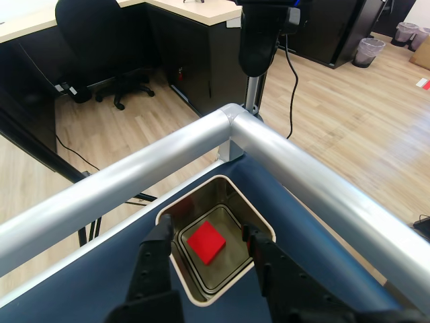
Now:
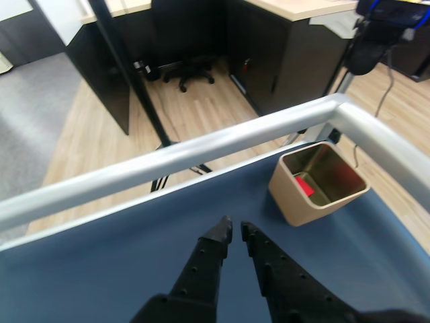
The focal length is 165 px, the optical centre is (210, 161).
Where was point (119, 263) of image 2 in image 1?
out of view
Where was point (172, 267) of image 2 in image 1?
out of view
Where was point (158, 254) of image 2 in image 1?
out of view
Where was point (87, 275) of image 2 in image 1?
out of view
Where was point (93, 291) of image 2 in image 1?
out of view
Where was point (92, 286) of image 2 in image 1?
out of view
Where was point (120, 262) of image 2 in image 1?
out of view
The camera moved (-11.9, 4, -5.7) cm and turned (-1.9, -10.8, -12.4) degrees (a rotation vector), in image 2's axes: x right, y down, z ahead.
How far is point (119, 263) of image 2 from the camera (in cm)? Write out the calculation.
Same point in image 1: out of view, so can't triangulate
Depth ≈ 26.1 cm
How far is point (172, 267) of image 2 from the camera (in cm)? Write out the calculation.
Same point in image 1: out of view, so can't triangulate
Depth ≈ 25.2 cm
